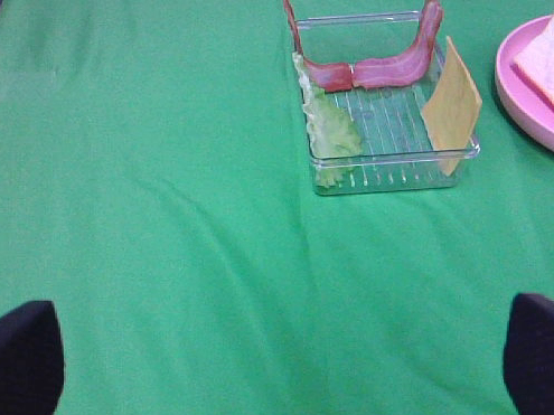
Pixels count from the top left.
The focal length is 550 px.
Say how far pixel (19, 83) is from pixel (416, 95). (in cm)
40cm
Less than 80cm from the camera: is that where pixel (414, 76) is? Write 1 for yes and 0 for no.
1
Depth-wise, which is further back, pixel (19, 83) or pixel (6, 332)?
pixel (19, 83)
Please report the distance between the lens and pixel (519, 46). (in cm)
55cm
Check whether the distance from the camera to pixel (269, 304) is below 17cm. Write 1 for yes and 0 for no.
0
